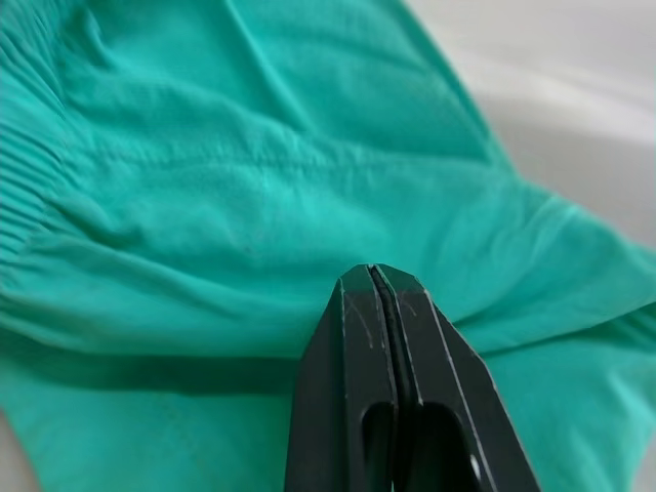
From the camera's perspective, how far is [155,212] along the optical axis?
102mm

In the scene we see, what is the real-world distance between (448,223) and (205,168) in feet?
0.229

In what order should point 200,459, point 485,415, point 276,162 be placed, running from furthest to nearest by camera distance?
point 276,162 → point 200,459 → point 485,415

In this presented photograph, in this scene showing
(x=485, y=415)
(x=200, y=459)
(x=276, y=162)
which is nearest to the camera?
(x=485, y=415)

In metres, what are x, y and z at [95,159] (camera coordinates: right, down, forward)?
(-0.063, -0.023, 0.109)

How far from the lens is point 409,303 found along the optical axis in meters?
0.071

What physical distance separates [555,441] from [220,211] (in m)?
0.096

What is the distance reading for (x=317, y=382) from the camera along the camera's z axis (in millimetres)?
60

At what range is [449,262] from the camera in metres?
0.108

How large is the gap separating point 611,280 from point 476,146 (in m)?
0.056

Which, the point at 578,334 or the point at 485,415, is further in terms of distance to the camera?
the point at 578,334

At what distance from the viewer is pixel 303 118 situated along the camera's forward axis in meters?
0.129

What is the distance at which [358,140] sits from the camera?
129 millimetres

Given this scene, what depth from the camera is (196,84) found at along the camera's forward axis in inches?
5.01

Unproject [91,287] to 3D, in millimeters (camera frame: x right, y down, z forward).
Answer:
(-54, 10, 92)

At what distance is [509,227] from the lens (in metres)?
0.114

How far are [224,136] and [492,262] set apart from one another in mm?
83

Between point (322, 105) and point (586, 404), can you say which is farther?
point (322, 105)

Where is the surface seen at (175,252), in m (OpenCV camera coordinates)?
(-0.037, 0.002, 0.099)

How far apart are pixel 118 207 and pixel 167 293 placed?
28 millimetres

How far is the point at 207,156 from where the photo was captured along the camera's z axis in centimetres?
11.4

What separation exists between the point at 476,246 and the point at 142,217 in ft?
0.287
